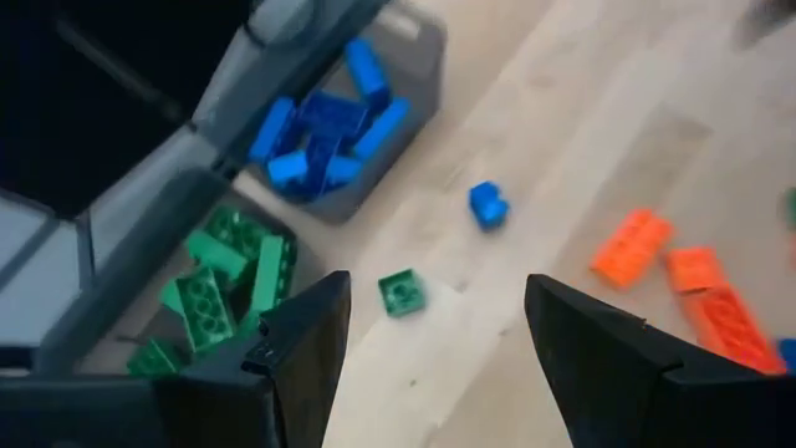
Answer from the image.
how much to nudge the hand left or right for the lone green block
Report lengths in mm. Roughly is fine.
Left by 11 mm.
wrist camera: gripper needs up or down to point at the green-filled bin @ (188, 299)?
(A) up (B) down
B
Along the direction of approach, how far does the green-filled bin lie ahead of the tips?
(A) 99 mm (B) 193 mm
B
